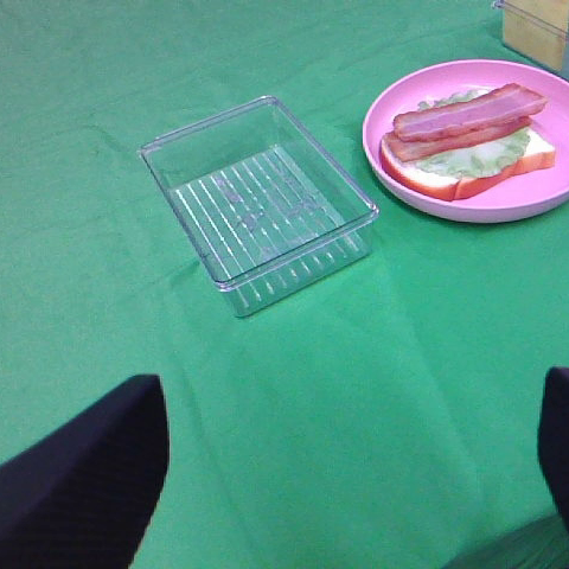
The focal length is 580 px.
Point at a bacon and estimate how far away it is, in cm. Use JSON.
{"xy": [512, 101], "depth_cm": 52.9}
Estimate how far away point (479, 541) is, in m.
0.33
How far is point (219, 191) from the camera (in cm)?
53.4
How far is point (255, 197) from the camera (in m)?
0.52
